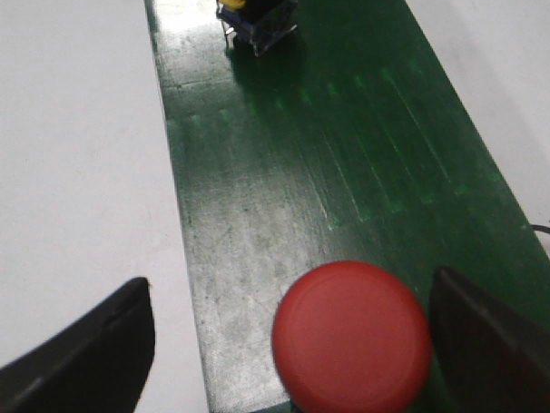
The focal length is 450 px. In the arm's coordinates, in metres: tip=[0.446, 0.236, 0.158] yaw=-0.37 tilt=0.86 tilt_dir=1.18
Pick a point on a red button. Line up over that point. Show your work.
Red button: at (352, 336)
Where the gripper would land: (299, 307)
Error right in the image ≈ 0.013 m
Error up in the image ≈ -0.009 m
Image right, in the arm's axes = (cos(yaw), sin(yaw)) = (cos(-0.37), sin(-0.37)) = (0.932, -0.362)
Image up, in the arm's axes = (-sin(yaw), cos(yaw)) = (0.362, 0.932)
Move = error right × image right + error up × image up = 0.013 × (0.932, -0.362) + (-0.009) × (0.362, 0.932) = (0.009, -0.013) m
Target = tip + move = (0.446, 0.236) + (0.009, -0.013) = (0.455, 0.223) m
Length of the move = √(0.009² + (-0.013)²) = 0.016 m
Lined up before the move (within 0.02 m)? 0.016 < 0.02, so yes
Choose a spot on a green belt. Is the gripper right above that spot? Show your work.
Green belt: at (299, 159)
Where the gripper would land: (299, 307)
Error right in the image ≈ 0.003 m
Error up in the image ≈ 0.086 m
Image right, in the arm's axes = (cos(yaw), sin(yaw)) = (cos(-0.37), sin(-0.37)) = (0.932, -0.362)
Image up, in the arm's axes = (-sin(yaw), cos(yaw)) = (0.362, 0.932)
Move = error right × image right + error up × image up = 0.003 × (0.932, -0.362) + 0.086 × (0.362, 0.932) = (0.034, 0.079) m
Target = tip + move = (0.446, 0.236) + (0.034, 0.079) = (0.480, 0.315) m
Length of the move = √(0.034² + 0.079²) = 0.086 m
Lined up (within 0.02 m)? 0.086 ≥ 0.02, so no
